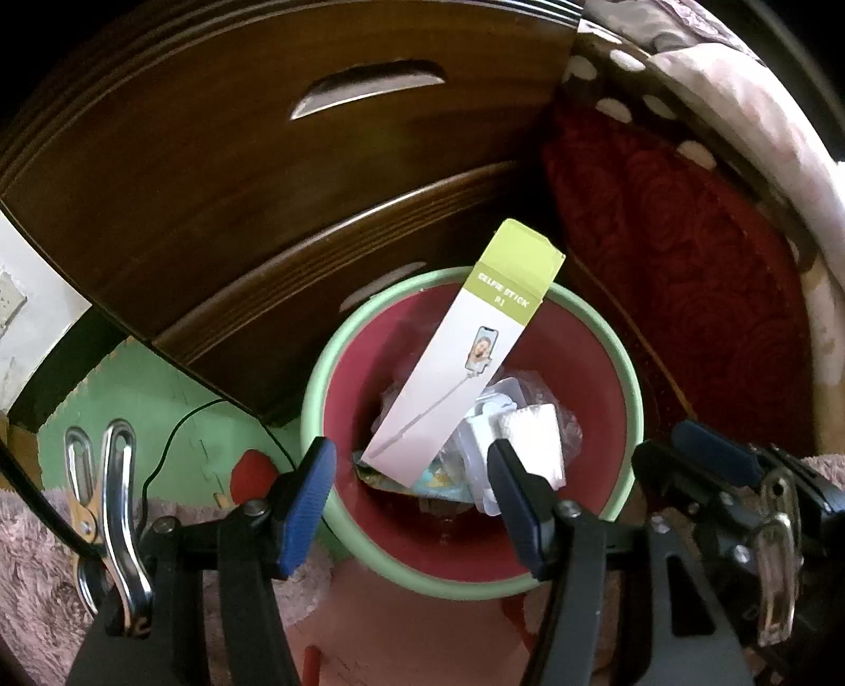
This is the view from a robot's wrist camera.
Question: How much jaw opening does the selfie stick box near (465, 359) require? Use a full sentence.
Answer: The selfie stick box near (465, 359) measures 52 mm across.

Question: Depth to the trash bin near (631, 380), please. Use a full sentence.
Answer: In camera coordinates, the trash bin near (631, 380) has a depth of 208 mm.

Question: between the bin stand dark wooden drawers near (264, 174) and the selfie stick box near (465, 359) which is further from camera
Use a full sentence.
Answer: When the bin stand dark wooden drawers near (264, 174) and the selfie stick box near (465, 359) are compared by camera distance, the farther is the selfie stick box.

